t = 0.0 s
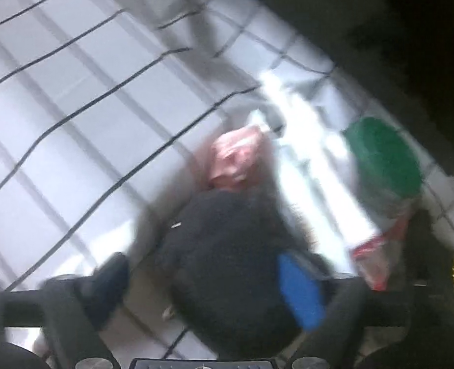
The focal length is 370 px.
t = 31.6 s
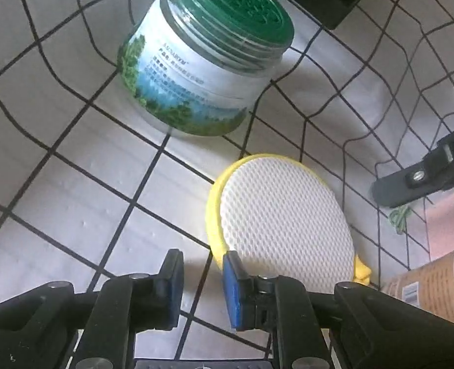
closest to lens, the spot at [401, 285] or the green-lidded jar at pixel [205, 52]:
The green-lidded jar at pixel [205, 52]
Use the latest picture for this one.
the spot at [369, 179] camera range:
0.308 m
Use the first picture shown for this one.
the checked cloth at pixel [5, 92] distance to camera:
0.171 m
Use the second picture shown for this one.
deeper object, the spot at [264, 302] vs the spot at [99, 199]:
The spot at [99, 199]
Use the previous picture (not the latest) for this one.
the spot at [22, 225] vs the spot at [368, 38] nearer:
The spot at [22, 225]
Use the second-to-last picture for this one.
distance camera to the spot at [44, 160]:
0.170 m
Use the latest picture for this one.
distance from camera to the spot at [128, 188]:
0.177 m
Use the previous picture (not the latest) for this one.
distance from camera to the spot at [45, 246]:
0.166 m
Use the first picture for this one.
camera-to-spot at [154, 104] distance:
0.203 m
